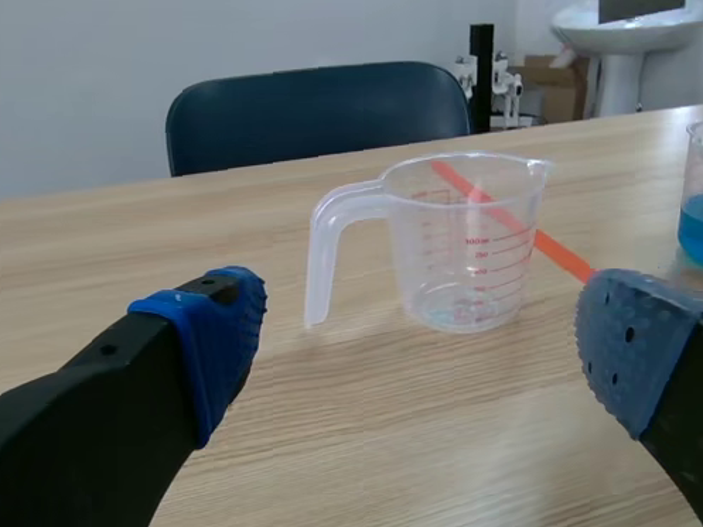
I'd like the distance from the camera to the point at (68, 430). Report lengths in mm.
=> about 73 mm
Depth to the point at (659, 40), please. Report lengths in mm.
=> about 2176 mm
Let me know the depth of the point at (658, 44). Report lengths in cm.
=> about 219.6 cm
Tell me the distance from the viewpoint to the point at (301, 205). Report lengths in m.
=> about 0.536 m
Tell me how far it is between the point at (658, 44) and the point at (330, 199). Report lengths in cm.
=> about 239.1 cm
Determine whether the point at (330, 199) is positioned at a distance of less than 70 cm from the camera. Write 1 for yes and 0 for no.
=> 1
